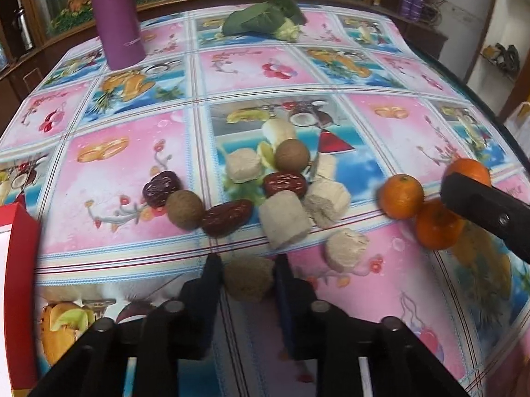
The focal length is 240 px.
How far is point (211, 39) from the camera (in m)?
0.334
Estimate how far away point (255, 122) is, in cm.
19.8
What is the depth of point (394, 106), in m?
0.225
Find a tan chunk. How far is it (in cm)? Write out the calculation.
Location: (249, 280)
Edges: (248, 254), (248, 301)
Span in pixels = 301 - 254 = 47 px
Real span ≈ 2.3 cm
Distance from the camera = focal length · real span / span in pixels = 240 · 2.3 / 47 = 11.7 cm
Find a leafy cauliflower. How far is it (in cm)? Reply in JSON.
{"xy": [266, 19], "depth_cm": 30.2}
